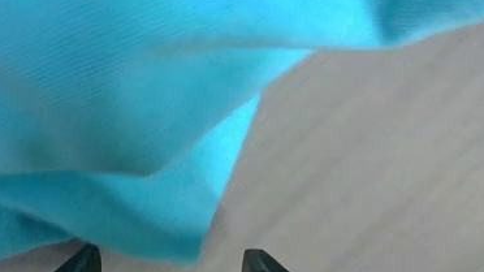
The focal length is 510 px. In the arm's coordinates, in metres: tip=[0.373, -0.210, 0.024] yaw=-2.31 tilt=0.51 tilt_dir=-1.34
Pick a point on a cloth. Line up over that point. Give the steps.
Cloth: pixel (85, 34)
Where the gripper would land: (172, 252)
Error right in the image ≈ -0.024 m
Error up in the image ≈ 0.068 m
Image right, in the arm's axes = (cos(yaw), sin(yaw)) = (cos(-2.31), sin(-2.31)) = (-0.674, -0.739)
Image up, in the arm's axes = (-sin(yaw), cos(yaw)) = (0.739, -0.674)
Move = error right * image right + error up * image up = -0.024 * (-0.674, -0.739) + 0.068 * (0.739, -0.674) = (0.066, -0.028) m
New position = tip + move = (0.373, -0.210) + (0.066, -0.028) = (0.439, -0.238) m
Distance to move = sqrt(0.066^2 + (-0.028)^2) = 0.072 m
Lined up to begin with (within 0.02 m)? 0.072 >= 0.02, so no
